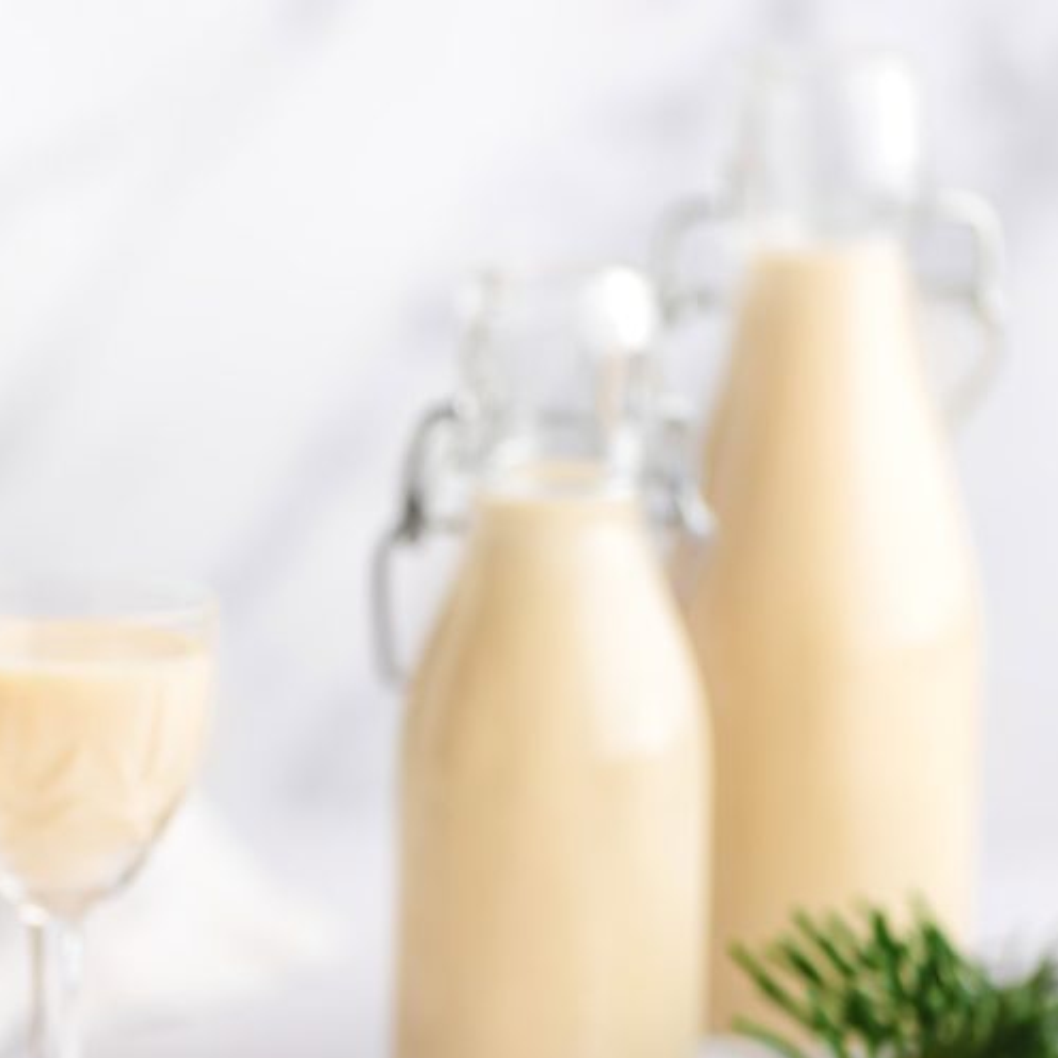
Q: how long is the glass bottle at (832, 513) actually, not in the image
(in cm) Format: JSON
A: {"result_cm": 20.1}
Q: depth of the evergreen sprig at (905, 1052)
(in cm) Format: JSON
A: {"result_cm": 89.3}
Q: What's the distance from my viewpoint to the glass bottle at (832, 513)? (in cm) Format: JSON
A: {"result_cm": 95.9}
